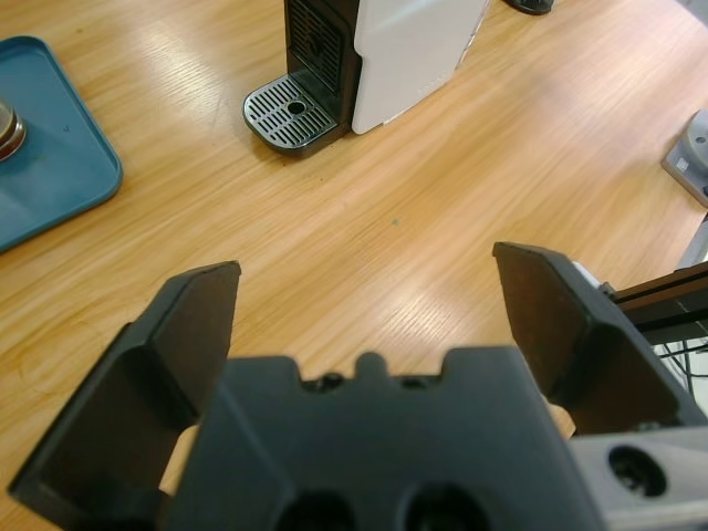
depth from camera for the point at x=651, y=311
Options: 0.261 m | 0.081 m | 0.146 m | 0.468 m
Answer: 0.261 m
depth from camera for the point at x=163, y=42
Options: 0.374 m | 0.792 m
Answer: 0.374 m
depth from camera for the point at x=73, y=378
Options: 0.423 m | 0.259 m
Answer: 0.259 m
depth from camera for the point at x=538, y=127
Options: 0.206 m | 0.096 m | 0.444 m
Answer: 0.444 m
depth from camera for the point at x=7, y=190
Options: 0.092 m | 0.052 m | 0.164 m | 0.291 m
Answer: 0.291 m
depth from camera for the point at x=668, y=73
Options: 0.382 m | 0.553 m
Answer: 0.553 m
